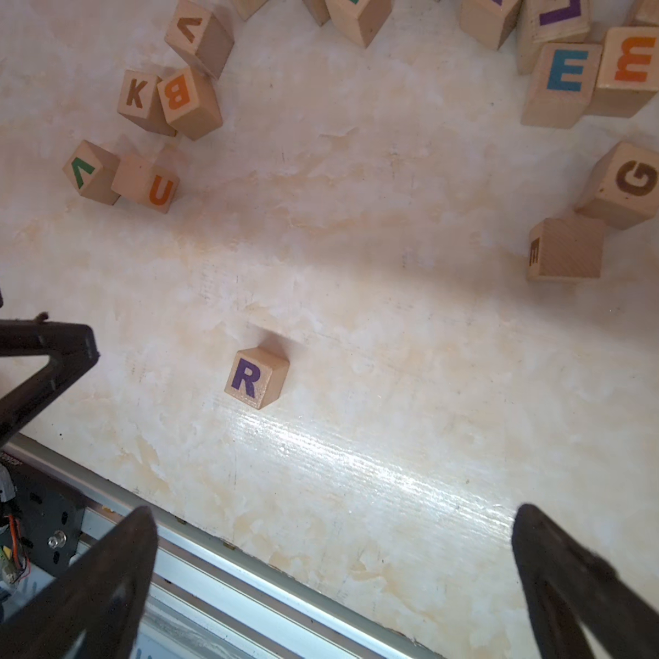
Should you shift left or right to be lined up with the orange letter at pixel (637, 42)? right
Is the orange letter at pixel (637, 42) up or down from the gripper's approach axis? up
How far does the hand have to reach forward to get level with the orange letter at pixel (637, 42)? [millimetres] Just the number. 169
